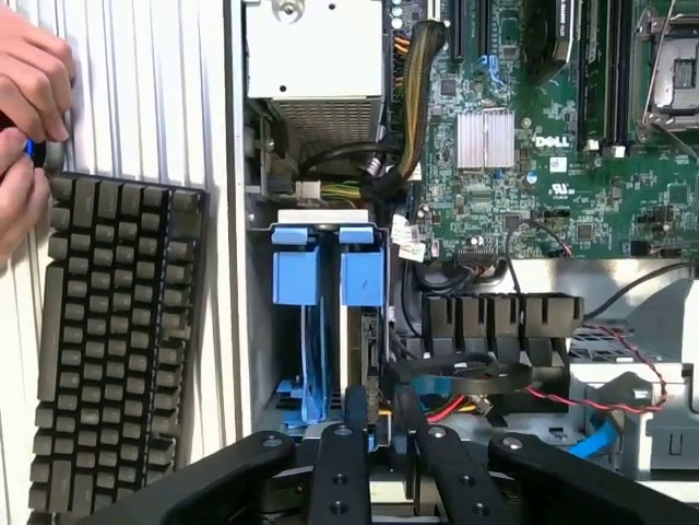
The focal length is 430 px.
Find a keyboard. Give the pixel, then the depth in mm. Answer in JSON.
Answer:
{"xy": [110, 349], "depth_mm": 349}

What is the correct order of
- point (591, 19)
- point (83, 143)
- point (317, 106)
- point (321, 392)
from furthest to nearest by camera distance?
point (83, 143), point (591, 19), point (321, 392), point (317, 106)

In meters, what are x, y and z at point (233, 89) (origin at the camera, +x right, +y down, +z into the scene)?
(-0.053, -0.081, 0.195)

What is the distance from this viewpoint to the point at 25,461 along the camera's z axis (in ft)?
1.295

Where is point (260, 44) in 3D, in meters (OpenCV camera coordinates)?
(-0.041, -0.103, 0.197)

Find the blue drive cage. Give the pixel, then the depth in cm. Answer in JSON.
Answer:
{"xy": [293, 387], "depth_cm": 25.3}

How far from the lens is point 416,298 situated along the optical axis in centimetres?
35.4

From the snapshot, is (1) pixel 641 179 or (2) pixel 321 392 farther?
(1) pixel 641 179

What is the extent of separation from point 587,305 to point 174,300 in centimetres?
34.1

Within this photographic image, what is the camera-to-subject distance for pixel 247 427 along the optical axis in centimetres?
20.7

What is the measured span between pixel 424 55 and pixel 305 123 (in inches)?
3.45

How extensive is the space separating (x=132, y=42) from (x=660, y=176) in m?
0.453

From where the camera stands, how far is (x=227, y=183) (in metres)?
0.198

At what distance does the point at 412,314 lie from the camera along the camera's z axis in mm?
356

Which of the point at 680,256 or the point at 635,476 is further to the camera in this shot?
the point at 680,256

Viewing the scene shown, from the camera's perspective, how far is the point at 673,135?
11.91 inches

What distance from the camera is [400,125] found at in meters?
0.335

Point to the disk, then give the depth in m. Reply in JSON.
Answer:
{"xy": [352, 342], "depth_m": 0.223}

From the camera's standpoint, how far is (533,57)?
0.999 ft

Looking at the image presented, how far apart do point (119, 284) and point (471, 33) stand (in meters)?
0.344
